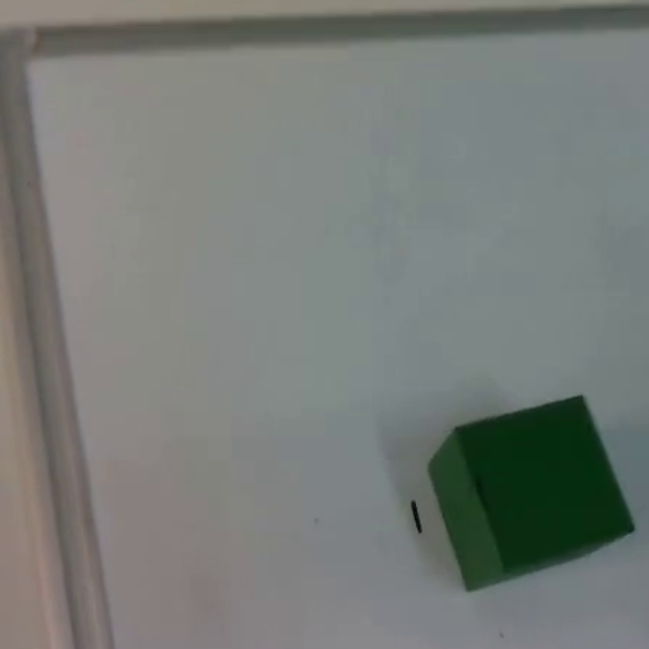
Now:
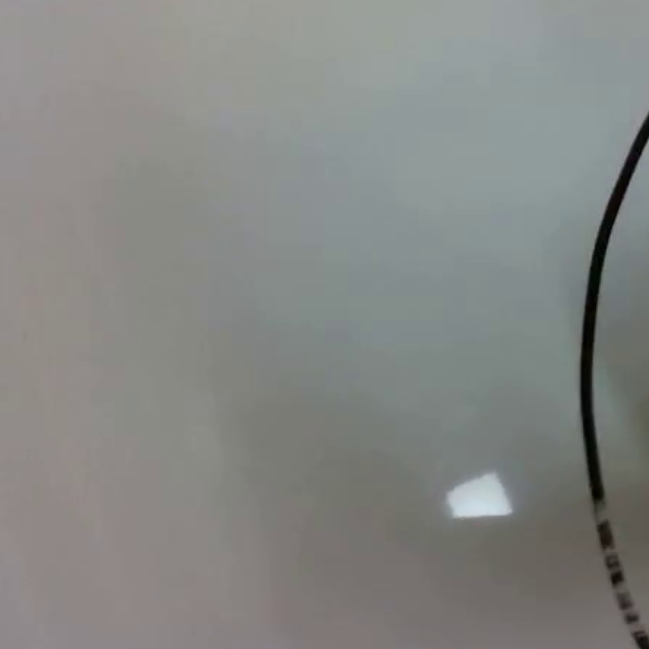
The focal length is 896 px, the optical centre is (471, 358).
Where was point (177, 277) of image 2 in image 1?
[562, 375]
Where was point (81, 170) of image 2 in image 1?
[532, 336]
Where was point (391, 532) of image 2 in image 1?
[635, 476]
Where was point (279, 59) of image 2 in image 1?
[596, 307]
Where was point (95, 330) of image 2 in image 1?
[536, 389]
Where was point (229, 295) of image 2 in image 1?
[579, 383]
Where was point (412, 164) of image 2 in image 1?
[642, 347]
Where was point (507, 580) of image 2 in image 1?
out of view
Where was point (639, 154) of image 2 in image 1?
out of view
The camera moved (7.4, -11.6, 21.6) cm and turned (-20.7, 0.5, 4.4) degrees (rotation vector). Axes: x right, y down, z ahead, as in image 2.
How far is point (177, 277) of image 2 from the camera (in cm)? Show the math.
Match in image 1: (562, 375)
Lens distortion: small
Without the rotation = (562, 375) rotated by (20.7, -0.5, -4.4) degrees = (548, 32)
Shift in x = 548 - 177 = 371 px
Pixels from centre = 548 - 471 = 77 px
Depth = (focal length · move right - pixels from centre · move ahead) / shift = (896 · 7.4 - 77 · 21.6) / 371 = (6630.4 - 1663.2) / 371 = 4967.2 / 371 = 13.4 cm
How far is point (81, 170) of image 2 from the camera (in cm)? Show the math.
Match in image 1: (532, 336)
Lens distortion: small
Without the rotation = (532, 336) rotated by (20.7, -0.5, -4.4) degrees = (513, -10)
Shift in x = 513 - 81 = 432 px
Pixels from centre = 513 - 471 = 42 px
Depth = (focal length · move right - pixels from centre · move ahead) / shift = (896 · 7.4 - 42 · 21.6) / 432 = (6630.4 - 907.2) / 432 = 5723.2 / 432 = 13.2 cm
